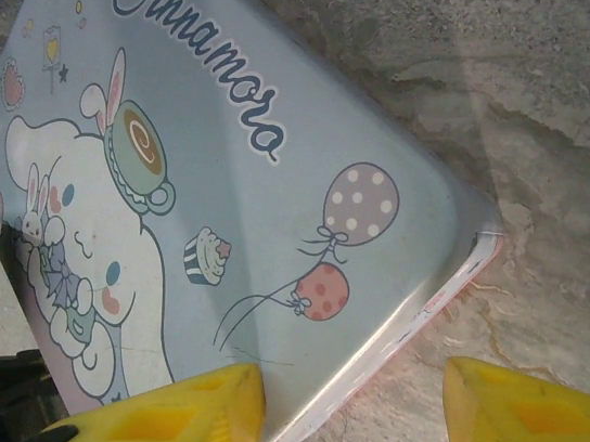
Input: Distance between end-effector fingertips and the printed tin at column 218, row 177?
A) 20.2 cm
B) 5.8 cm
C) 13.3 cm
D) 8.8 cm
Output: B
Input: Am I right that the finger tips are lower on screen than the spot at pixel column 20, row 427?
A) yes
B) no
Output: B
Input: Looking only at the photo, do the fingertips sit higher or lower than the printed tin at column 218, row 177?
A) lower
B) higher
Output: A
